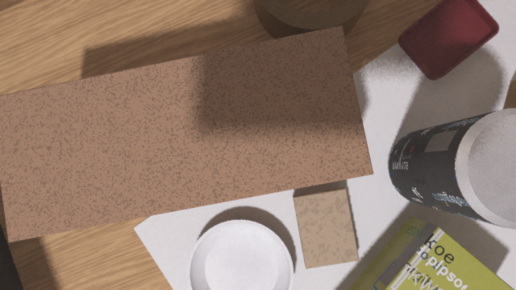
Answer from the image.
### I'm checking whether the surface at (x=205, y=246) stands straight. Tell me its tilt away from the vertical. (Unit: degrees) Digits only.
39

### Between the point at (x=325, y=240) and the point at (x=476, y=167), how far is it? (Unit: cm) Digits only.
14

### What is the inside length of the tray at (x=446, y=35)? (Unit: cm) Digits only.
7

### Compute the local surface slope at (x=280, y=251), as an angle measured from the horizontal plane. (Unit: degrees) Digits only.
54

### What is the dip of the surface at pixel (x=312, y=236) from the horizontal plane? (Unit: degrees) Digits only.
0

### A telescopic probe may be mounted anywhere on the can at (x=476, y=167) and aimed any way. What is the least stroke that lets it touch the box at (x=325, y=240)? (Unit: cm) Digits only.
4

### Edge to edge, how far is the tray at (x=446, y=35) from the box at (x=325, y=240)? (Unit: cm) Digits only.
12

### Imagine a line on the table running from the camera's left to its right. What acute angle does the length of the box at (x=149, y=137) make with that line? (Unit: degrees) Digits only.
11

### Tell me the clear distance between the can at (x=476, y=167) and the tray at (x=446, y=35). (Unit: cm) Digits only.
5

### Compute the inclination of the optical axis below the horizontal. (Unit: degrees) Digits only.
85

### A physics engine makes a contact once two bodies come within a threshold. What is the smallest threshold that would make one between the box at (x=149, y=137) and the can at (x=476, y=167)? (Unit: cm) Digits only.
4

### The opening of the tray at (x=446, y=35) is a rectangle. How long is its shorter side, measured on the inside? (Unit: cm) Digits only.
5

